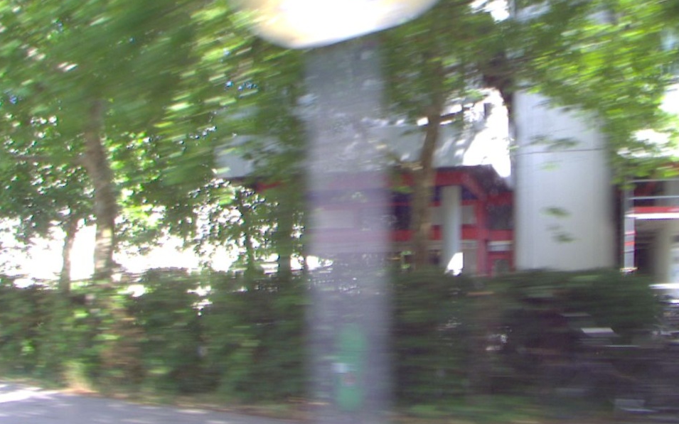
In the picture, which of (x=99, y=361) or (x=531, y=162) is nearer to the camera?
(x=99, y=361)

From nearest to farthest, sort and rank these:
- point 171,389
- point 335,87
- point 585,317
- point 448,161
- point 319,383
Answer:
point 335,87
point 585,317
point 319,383
point 171,389
point 448,161

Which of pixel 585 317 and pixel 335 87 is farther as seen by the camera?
pixel 585 317

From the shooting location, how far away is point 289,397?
9.05 metres

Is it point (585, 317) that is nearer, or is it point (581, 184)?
point (585, 317)

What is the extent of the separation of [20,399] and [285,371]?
4.06 meters

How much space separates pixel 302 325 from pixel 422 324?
1650 millimetres

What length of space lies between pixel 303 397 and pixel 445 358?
2181 millimetres

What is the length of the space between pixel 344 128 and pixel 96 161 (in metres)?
14.6

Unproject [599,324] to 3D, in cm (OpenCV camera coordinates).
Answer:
(300, 123, 770)

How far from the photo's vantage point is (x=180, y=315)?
10342mm

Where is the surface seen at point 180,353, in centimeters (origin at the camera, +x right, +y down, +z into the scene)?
(-227, 197, 1025)

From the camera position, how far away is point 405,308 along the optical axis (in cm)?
832

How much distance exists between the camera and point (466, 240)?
25.9 meters

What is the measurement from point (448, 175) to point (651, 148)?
33.0 feet

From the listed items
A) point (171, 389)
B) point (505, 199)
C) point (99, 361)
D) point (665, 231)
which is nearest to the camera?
point (171, 389)

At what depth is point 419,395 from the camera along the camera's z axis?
819 cm

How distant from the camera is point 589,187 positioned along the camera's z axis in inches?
968

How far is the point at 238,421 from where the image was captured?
26.1 ft

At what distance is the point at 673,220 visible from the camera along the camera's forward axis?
67.3ft

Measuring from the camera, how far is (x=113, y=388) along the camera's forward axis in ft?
35.7

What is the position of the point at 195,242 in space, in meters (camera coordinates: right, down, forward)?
(-8.42, 1.81, 42.56)

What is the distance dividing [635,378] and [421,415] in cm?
239
